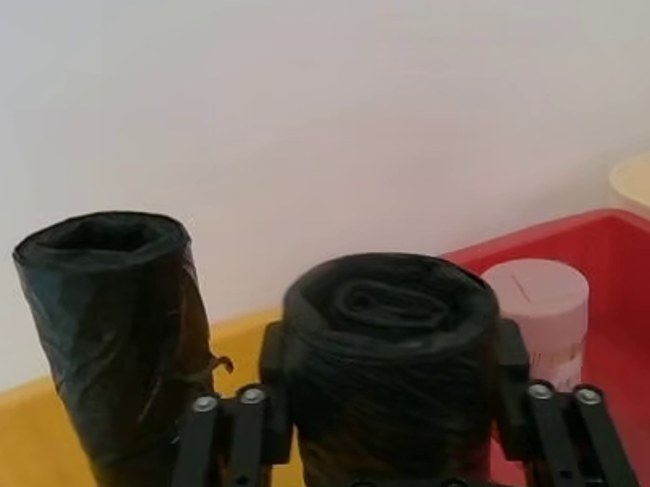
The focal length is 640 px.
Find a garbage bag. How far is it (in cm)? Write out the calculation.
Location: (391, 333)
Opposite edges: (283, 374), (495, 361)
Apparent size = √((495 - 283)² + (374 - 361)²) = 212 px
True size ≈ 5.2 cm
Depth = focal length × true size / apparent size = 640 × 5.2 / 212 = 15.7 cm
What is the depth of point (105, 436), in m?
0.19
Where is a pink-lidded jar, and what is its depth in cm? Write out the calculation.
Location: (541, 293)
Opposite edges: (524, 258), (581, 372)
Apparent size = √((581 - 524)² + (372 - 258)²) = 127 px
True size ≈ 6.2 cm
Depth = focal length × true size / apparent size = 640 × 6.2 / 127 = 31.2 cm
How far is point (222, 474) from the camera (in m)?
0.14
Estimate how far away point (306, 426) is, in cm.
15.9
